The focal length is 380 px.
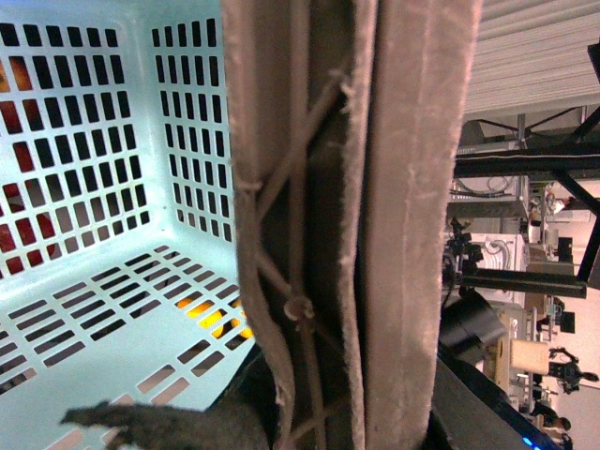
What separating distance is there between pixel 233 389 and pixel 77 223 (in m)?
0.29

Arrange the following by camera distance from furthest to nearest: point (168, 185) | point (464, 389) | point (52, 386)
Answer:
1. point (168, 185)
2. point (52, 386)
3. point (464, 389)

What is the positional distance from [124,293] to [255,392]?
0.883ft

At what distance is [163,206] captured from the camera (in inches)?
14.16

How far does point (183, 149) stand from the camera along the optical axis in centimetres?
31.9

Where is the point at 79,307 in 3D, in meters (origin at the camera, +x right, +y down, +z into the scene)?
(-0.170, 0.060, 0.286)

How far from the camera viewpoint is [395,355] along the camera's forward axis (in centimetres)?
7.3

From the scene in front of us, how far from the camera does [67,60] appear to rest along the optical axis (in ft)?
0.86

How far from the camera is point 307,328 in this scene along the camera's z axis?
7.5 centimetres

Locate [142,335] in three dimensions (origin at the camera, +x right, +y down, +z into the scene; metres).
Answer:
(-0.113, 0.075, 0.266)

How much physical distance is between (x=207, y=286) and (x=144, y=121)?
0.15 metres

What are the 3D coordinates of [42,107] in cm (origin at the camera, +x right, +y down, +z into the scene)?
(-18.1, -8.6, 26.0)

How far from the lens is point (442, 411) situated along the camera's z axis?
2.81 inches

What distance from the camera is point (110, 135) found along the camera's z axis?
11.86 inches

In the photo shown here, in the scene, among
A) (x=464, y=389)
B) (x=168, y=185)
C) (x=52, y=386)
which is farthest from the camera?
(x=168, y=185)

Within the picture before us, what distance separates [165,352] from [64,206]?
0.14m

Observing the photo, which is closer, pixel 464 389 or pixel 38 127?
pixel 464 389

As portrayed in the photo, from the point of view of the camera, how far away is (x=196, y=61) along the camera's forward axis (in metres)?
0.27

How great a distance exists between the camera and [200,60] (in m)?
0.27

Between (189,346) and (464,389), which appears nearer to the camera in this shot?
(464,389)

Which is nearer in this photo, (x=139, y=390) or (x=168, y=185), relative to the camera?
(x=139, y=390)

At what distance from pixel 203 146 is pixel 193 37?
0.08 metres

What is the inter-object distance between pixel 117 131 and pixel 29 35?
0.08m
